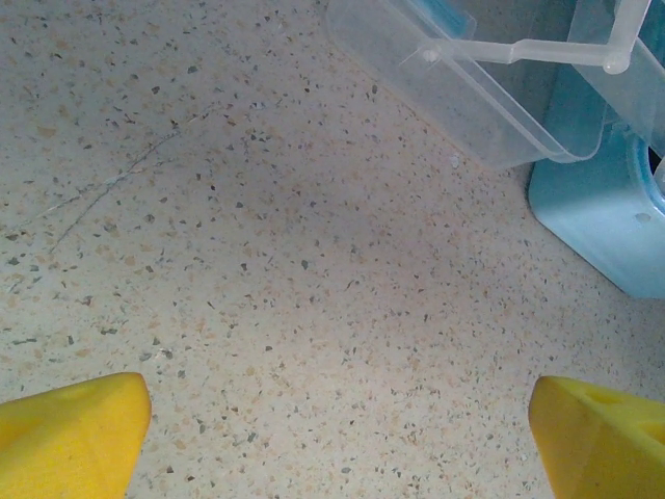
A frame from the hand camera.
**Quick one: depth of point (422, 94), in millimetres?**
214 mm.

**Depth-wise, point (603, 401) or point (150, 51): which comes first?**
Point (603, 401).

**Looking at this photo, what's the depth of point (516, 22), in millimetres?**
289 mm.

